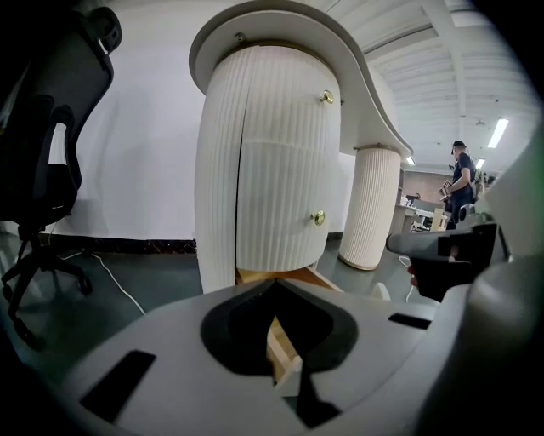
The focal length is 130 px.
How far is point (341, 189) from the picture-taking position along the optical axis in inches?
35.66

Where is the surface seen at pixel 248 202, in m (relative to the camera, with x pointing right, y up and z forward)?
(-0.038, 0.025, 0.197)

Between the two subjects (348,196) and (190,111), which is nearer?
(190,111)

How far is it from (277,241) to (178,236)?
643 millimetres

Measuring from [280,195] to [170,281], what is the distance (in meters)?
0.578

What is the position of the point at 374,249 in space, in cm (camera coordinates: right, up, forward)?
(58.0, -17.6, 61.2)

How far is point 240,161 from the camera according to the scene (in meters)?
0.183

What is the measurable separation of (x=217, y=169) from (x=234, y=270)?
18.9cm

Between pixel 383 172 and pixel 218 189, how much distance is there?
776mm

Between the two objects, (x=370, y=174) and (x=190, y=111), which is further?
(x=370, y=174)

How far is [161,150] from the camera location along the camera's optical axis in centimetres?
46.1

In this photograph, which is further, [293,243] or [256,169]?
[293,243]

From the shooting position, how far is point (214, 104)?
16.6 centimetres

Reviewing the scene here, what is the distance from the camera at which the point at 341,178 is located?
0.879 meters

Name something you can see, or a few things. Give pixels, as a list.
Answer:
- person (459, 174)

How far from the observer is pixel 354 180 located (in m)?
0.691

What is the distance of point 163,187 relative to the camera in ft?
1.676

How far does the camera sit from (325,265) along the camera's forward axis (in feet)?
2.268
